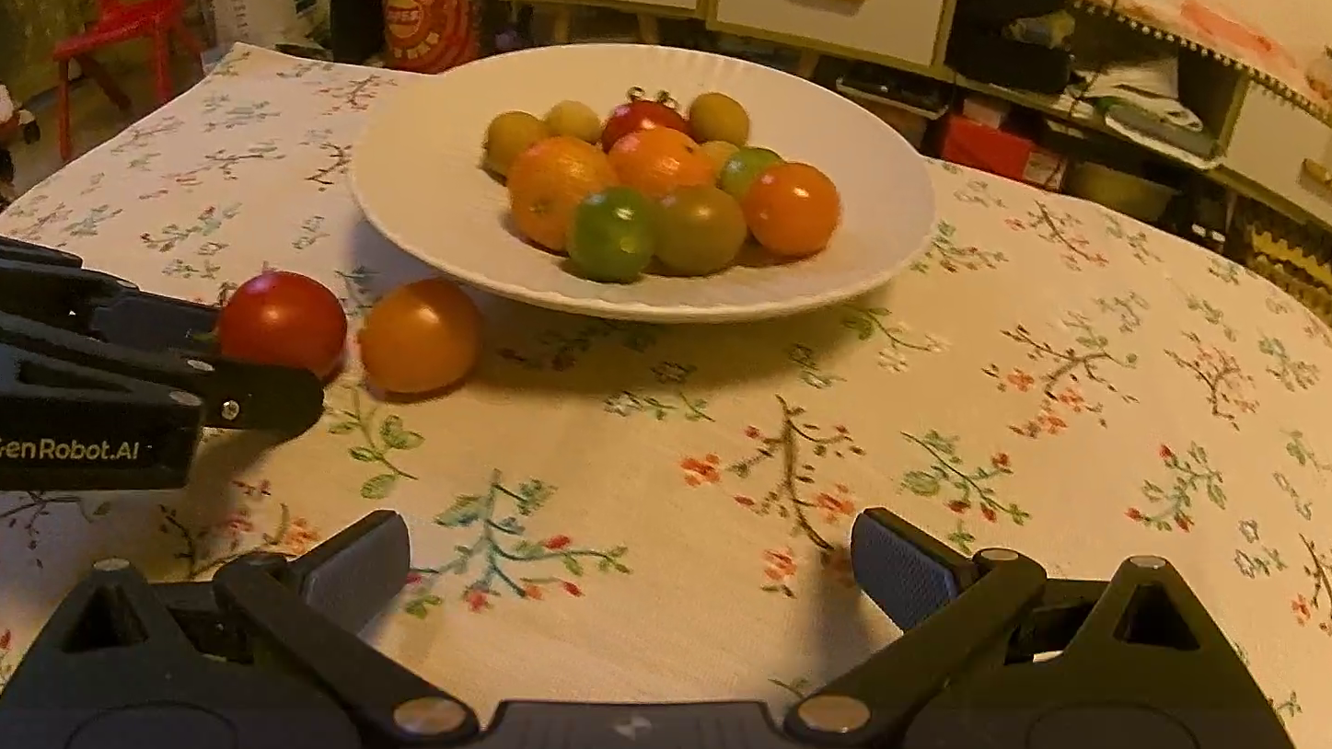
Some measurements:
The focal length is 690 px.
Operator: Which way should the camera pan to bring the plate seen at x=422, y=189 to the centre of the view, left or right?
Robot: left
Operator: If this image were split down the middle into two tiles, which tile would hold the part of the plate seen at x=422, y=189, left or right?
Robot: left
